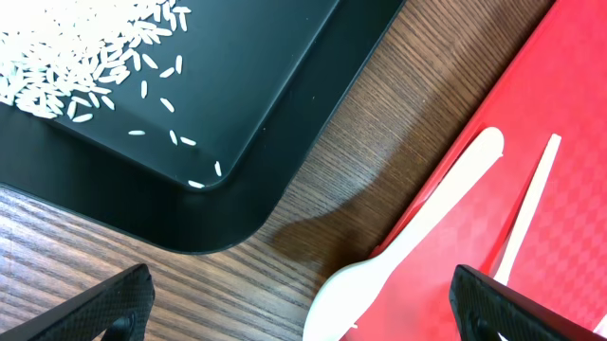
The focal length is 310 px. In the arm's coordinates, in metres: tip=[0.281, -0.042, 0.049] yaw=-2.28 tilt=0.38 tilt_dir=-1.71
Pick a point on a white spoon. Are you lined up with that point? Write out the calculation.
White spoon: at (346, 295)
Spot straight below the gripper: (262, 209)
Offset right in the picture ≈ 0.033 m
Offset up in the picture ≈ -0.037 m
Picture right, in the arm's axes = (cos(yaw), sin(yaw)) = (cos(-2.28), sin(-2.28)) = (-0.651, -0.759)
Picture up, in the arm's axes = (-sin(yaw), cos(yaw)) = (0.759, -0.651)
Move = offset right × picture right + offset up × picture up = 0.033 × (-0.651, -0.759) + (-0.037) × (0.759, -0.651) = (-0.050, -0.001) m
New position = tip + move = (0.281, -0.042) + (-0.050, -0.001) = (0.231, -0.043) m
Length of the move = √((-0.050)² + (-0.001)²) = 0.050 m
Lined up (within 0.02 m)? 0.050 ≥ 0.02, so no
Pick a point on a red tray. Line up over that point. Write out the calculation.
Red tray: at (546, 99)
Spot straight below the gripper: (262, 209)
Offset right in the picture ≈ 0.178 m
Offset up in the picture ≈ 0.054 m
Picture right, in the arm's axes = (cos(yaw), sin(yaw)) = (cos(-2.28), sin(-2.28)) = (-0.651, -0.759)
Picture up, in the arm's axes = (-sin(yaw), cos(yaw)) = (0.759, -0.651)
Move = offset right × picture right + offset up × picture up = 0.178 × (-0.651, -0.759) + 0.054 × (0.759, -0.651) = (-0.075, -0.170) m
New position = tip + move = (0.281, -0.042) + (-0.075, -0.170) = (0.206, -0.212) m
Length of the move = √((-0.075)² + (-0.170)²) = 0.186 m
Lined up before the move (within 0.02 m)? 0.186 ≥ 0.02, so no
